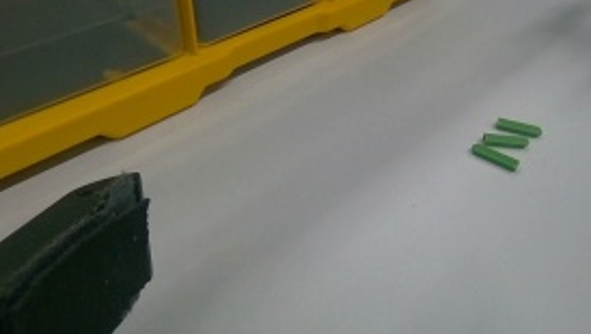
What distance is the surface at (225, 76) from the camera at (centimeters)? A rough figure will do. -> It's roughly 29 cm from the lens.
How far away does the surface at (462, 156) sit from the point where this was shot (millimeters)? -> That's 252 mm.
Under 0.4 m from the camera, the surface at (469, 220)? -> yep
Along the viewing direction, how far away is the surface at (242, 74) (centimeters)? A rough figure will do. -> It's 31 cm away.
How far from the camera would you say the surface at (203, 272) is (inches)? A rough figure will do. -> About 8 in.
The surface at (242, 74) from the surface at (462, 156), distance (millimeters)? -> Straight line: 149 mm.
